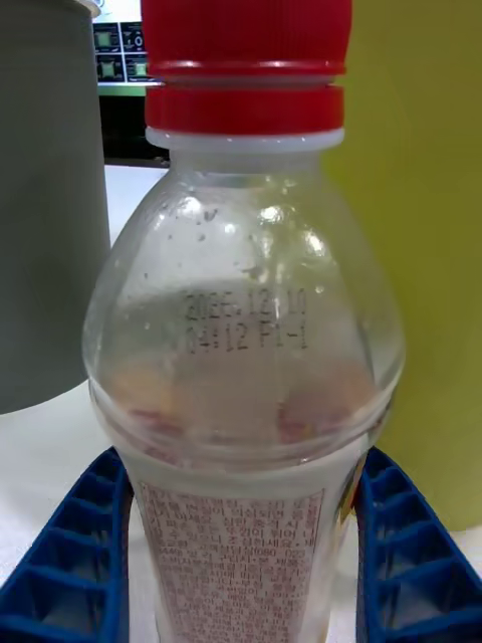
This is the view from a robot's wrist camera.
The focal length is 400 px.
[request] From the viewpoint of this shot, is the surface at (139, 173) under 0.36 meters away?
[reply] No.
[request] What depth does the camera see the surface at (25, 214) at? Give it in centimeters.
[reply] Relative to the camera, the surface at (25, 214) sits at a depth of 21.1 centimeters.
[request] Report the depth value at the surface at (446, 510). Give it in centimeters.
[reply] In this image, the depth of the surface at (446, 510) is roughly 18.3 centimeters.
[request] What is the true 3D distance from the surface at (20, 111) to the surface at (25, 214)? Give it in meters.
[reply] The estimated distance from the surface at (25, 214) to the surface at (20, 111) is 0.050 meters.
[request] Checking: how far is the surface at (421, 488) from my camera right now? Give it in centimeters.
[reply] The estimated depth of the surface at (421, 488) from the camera is 17.5 centimeters.
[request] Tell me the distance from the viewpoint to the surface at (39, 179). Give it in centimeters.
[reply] The range from the camera to the surface at (39, 179) is 20.8 centimeters.
